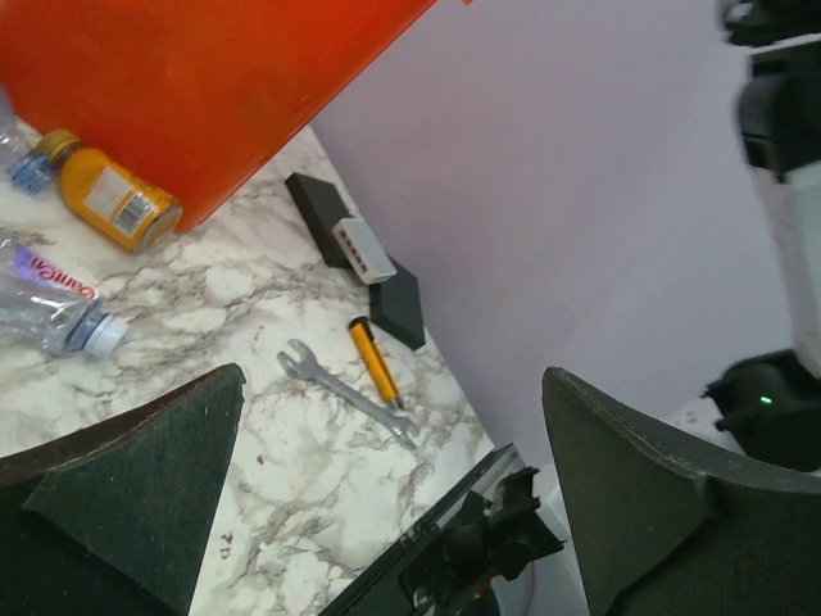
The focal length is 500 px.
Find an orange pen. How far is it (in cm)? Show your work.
Pixel: (361, 330)
Endpoints: (355, 318), (393, 405)
Size in the image = √((393 − 355)² + (405 − 318)²) = 95 px
Actual size ≈ 12.8 cm
Depth = focal length × actual size ÷ size in the image = 500 × 12.8 ÷ 95 = 67.4 cm
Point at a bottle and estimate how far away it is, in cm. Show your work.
Pixel: (135, 212)
Endpoints: (84, 219), (119, 165)
Size in the image = √((119 − 84)² + (219 − 165)²) = 64 px
Actual size ≈ 5.8 cm
Depth = focal length × actual size ÷ size in the image = 500 × 5.8 ÷ 64 = 45.3 cm
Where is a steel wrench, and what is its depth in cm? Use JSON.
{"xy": [305, 368], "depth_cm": 57.1}
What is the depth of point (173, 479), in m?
0.106
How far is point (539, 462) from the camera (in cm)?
84.5
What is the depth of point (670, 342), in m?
0.742
